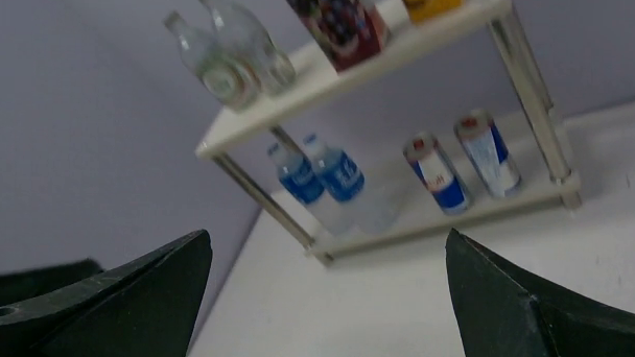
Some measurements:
1. The shelf post at x=507, y=31 - right of the hand or not? Answer yes or no.
yes
2. Is the tool tip left of the Red Bull can at x=430, y=164? Answer yes or no.
yes
3. Teleop check — nudging the hand 57 cm forward, would it still be short of the shelf post at x=507, y=31? Answer yes or no.
no
4. Determine if the end effector, advanced 10 cm along its pointing direction, would still be short of the Red Bull can at x=430, y=164. Answer yes or no.
yes
